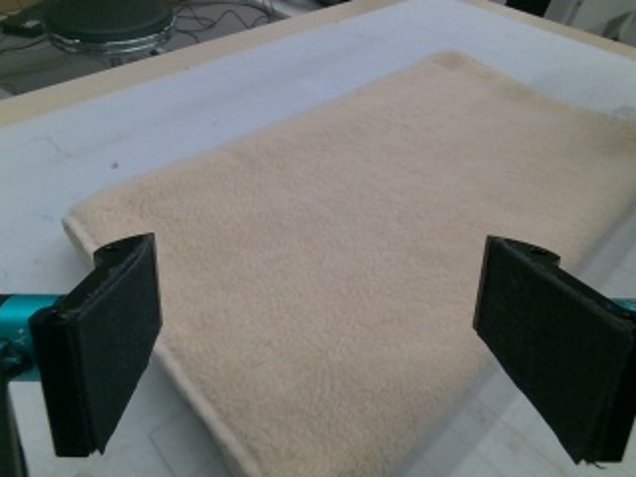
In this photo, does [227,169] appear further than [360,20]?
No

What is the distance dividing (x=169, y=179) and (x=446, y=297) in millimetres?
157

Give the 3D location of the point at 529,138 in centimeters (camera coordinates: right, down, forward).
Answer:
(14.4, -6.9, 30.9)

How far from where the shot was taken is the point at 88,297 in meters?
0.07

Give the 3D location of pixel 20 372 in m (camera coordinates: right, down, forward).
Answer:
(-0.049, 0.022, 0.067)

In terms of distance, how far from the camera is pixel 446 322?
0.639 feet

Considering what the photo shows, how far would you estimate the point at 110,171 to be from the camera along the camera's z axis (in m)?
0.28

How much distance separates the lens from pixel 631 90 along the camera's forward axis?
440 mm

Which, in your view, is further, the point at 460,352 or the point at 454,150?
the point at 454,150

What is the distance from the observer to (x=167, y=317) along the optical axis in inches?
7.14

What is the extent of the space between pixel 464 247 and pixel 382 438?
11.0 cm

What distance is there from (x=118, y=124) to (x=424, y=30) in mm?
362

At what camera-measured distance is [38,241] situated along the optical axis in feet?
0.75

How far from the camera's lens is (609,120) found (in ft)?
1.10

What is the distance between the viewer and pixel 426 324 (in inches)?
7.56

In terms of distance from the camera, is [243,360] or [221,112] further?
[221,112]

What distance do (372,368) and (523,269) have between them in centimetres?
9.8
